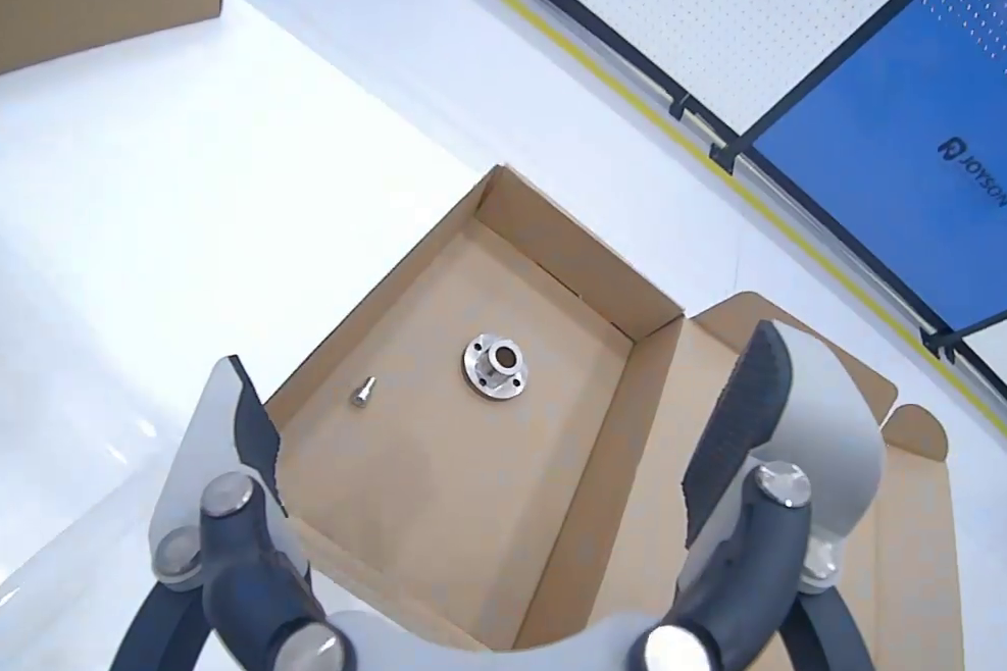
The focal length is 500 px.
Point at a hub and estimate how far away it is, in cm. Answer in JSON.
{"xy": [491, 360], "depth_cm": 36.4}
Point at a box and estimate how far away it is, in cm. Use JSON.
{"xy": [538, 502], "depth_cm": 34.5}
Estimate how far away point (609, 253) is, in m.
0.414
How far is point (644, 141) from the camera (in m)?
1.658
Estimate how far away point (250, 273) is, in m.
0.329
